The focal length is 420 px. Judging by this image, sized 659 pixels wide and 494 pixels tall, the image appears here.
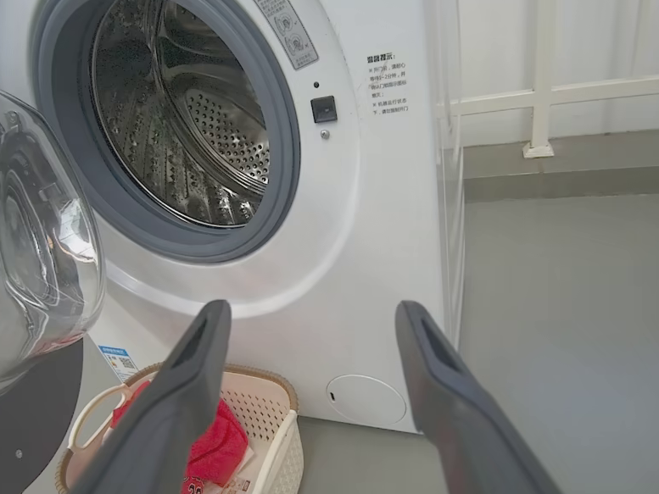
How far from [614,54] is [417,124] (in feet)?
2.783

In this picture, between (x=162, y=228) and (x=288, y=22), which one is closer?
(x=288, y=22)

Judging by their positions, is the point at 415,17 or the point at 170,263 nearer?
the point at 415,17

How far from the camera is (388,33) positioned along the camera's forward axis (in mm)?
289

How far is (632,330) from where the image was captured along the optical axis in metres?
0.631

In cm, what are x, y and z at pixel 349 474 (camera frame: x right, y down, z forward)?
(2.4, 28.9, 51.7)

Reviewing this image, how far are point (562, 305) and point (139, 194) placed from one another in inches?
26.91

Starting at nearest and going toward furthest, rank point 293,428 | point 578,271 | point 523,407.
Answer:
point 293,428 < point 523,407 < point 578,271

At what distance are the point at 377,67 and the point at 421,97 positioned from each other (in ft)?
0.128

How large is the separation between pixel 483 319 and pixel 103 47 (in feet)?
2.255

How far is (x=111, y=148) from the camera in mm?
494

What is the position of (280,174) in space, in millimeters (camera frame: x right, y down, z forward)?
(-48, -70, 389)

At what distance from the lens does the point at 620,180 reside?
0.927m

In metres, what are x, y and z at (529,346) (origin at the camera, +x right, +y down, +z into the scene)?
(0.305, 0.152, 0.642)

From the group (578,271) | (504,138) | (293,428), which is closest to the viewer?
(293,428)

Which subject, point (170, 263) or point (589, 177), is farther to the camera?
point (589, 177)

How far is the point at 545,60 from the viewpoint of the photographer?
2.892ft

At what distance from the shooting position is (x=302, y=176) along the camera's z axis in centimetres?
39.0

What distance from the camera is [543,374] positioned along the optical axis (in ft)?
1.947

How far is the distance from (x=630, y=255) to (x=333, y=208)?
67.2cm

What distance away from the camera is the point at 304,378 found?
0.523 meters

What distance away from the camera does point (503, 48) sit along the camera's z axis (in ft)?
2.975

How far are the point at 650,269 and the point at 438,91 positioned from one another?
649mm
